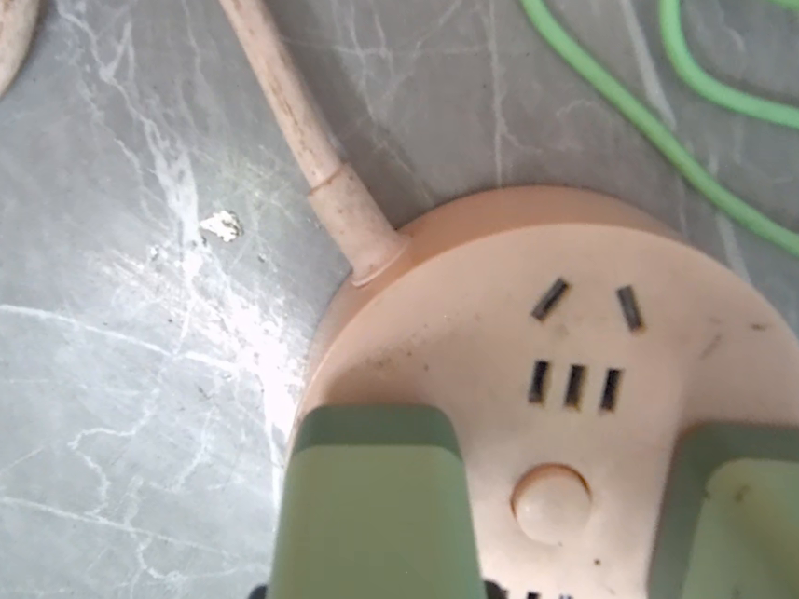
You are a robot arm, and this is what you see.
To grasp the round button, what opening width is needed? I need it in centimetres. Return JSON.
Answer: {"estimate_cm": 1.3}
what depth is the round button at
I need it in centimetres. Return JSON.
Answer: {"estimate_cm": 10.5}
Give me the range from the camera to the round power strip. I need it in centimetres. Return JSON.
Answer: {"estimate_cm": 10.1}
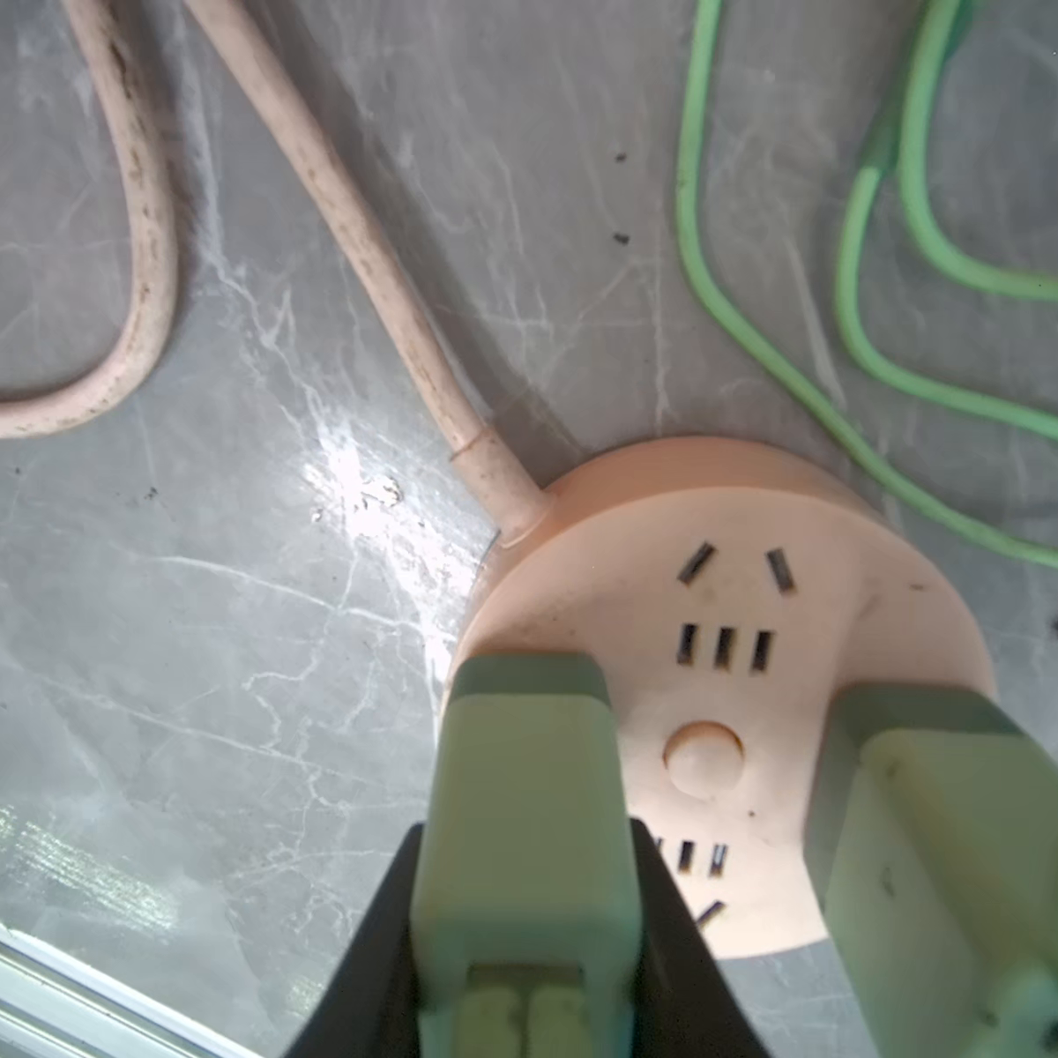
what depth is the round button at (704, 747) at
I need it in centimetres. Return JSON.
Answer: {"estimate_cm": 10.5}
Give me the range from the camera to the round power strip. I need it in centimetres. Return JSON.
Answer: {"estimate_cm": 9.8}
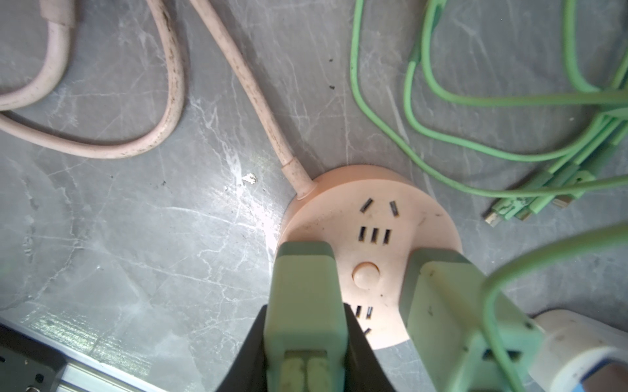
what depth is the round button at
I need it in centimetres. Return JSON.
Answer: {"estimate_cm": 10.9}
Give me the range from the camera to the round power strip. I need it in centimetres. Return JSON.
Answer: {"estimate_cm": 10.6}
